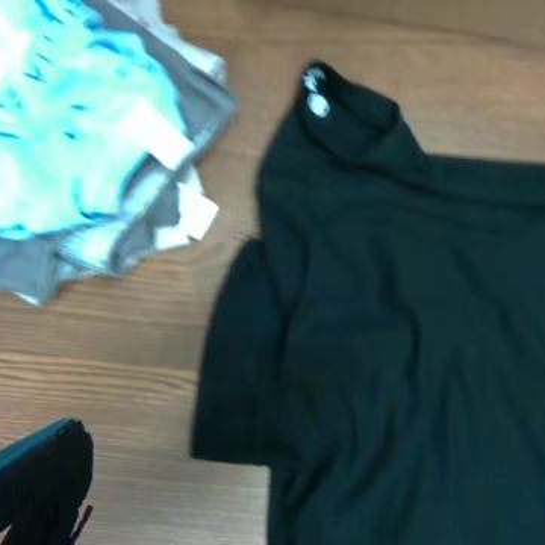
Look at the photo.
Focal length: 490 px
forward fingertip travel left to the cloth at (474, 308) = 35.0 cm
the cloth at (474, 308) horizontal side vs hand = right
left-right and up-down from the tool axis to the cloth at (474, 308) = right: 14.5 cm / down: 17.1 cm
